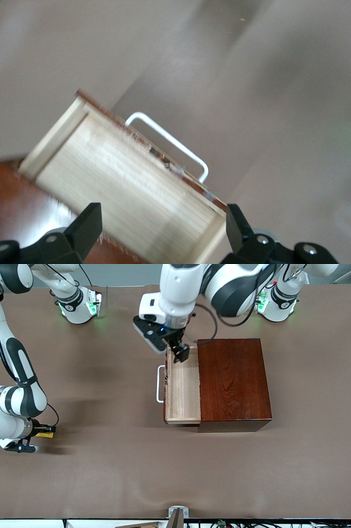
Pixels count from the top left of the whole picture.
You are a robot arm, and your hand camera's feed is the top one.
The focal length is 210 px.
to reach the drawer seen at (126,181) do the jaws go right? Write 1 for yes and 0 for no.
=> 0
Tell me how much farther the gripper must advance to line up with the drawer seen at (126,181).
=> 8.5 in
